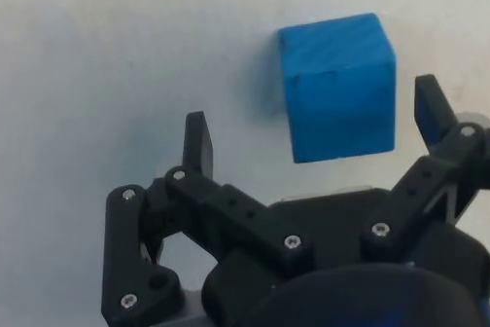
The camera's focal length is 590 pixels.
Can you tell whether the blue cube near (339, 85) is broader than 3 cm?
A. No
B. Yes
B
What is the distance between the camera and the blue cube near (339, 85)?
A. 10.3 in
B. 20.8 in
A
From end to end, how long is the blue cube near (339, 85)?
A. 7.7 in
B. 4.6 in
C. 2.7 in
C
